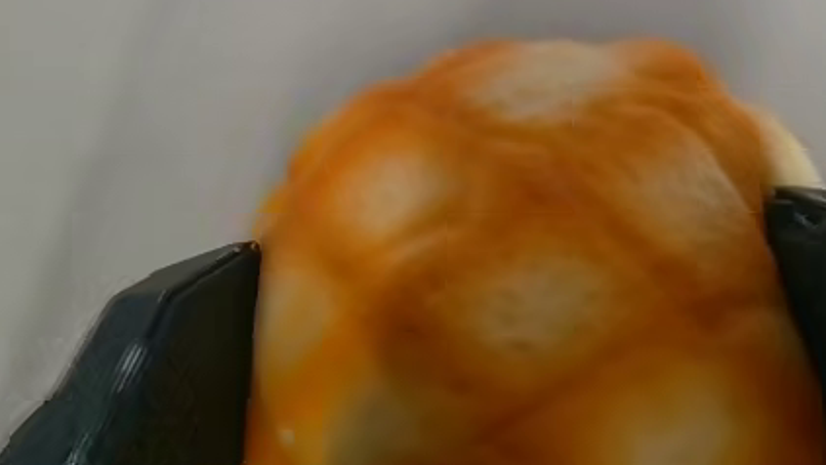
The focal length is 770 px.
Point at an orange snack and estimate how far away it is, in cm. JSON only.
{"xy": [545, 338], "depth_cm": 7.7}
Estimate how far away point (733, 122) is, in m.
0.10
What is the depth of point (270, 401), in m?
0.09
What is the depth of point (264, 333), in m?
0.09
